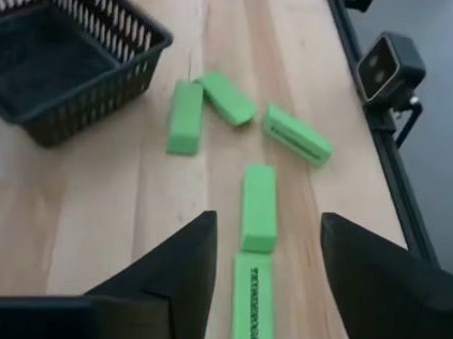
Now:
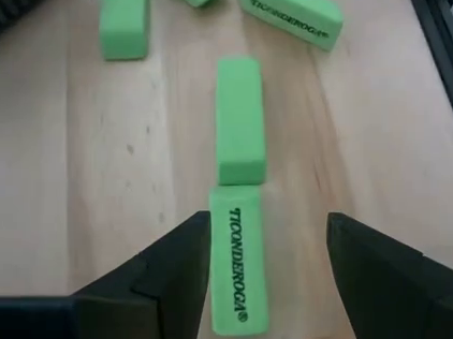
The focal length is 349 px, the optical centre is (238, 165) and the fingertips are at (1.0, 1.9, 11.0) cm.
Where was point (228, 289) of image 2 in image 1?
[247, 325]
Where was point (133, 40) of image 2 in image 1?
[191, 142]
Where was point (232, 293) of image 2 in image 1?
[249, 328]
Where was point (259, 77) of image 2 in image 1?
[274, 179]
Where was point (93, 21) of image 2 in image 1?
[163, 125]
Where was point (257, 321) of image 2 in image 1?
out of view
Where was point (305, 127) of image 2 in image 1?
[301, 218]
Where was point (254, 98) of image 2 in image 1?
[271, 194]
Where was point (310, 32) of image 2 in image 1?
[308, 154]
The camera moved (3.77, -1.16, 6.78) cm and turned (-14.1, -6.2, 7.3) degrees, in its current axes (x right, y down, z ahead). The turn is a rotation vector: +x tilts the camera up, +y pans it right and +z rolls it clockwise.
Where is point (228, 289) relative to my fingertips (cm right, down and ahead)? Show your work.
Same point in image 1: (247, 325)
Lens distortion: small
With the camera's turn undone = (247, 325) rotated by (14.1, 6.2, -7.3) degrees = (297, 227)
Shift in x = 297 - 228 = 69 px
Pixels from centre = 297 - 238 = 59 px
Depth = (focal length * move right - pixels from centre * move ahead) / shift = (349 * 3.77 - 59 * 6.78) / 69 = (1315.73 - 400.02) / 69 = 915.71 / 69 = 13.3 cm
Right of the camera = (x - centre x) * depth / focal length = (228 - 238) * 13.3 / 349 = -0.4 cm
Down from the camera = (y - centre y) * depth / focal length = (289 - 165) * 13.3 / 349 = 4.7 cm
From the fingertips = (right, down, depth) - fingertips = (-0.4, 4.7, 13.3) - (1.0, 1.9, 11.0) = (-1.4, 2.8, 2.3) cm
Between the fingers? no
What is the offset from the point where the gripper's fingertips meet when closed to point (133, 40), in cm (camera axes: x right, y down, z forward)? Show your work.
Same point in image 1: (191, 142)
Lens distortion: small
With the camera's turn undone = (191, 142) rotated by (14.1, 6.2, -7.3) degrees = (220, 57)
Shift in x = 220 - 133 = 87 px
Pixels from centre = 220 - 238 = -18 px
Depth = (focal length * move right - pixels from centre * move ahead) / shift = (349 * 3.77 - (-18) * 6.78) / 87 = (1315.73 - (-122.04)) / 87 = 1437.77 / 87 = 16.5 cm
Right of the camera = (x - centre x) * depth / focal length = (133 - 238) * 16.5 / 349 = -5.0 cm
Down from the camera = (y - centre y) * depth / focal length = (40 - 165) * 16.5 / 349 = -5.9 cm
From the fingertips = (right, down, depth) - fingertips = (-5.0, -5.9, 16.5) - (1.0, 1.9, 11.0) = (-6.0, -7.8, 5.5) cm
Between the fingers? no
